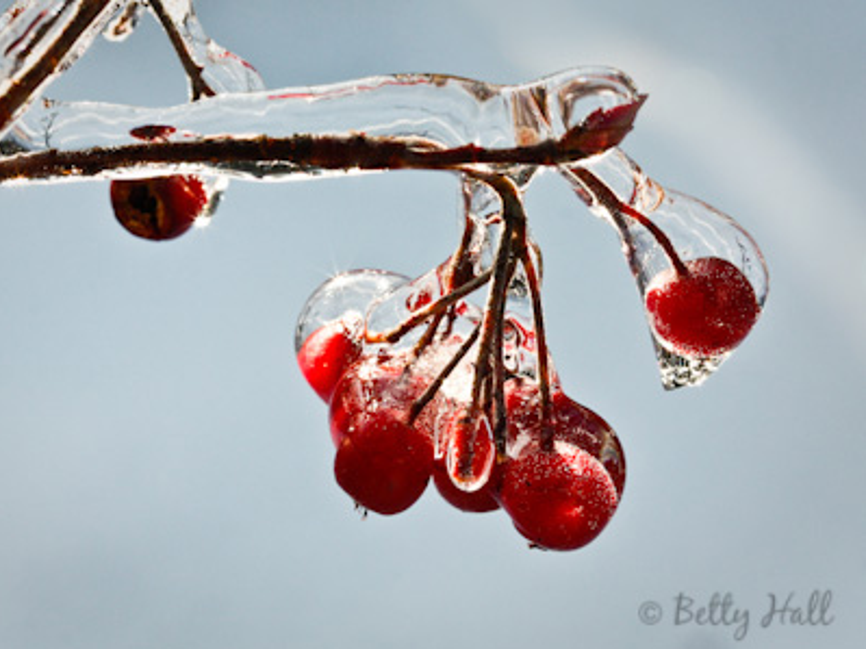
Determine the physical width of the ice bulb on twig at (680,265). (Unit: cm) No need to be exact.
1 centimetre
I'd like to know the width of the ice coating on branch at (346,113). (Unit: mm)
6 millimetres
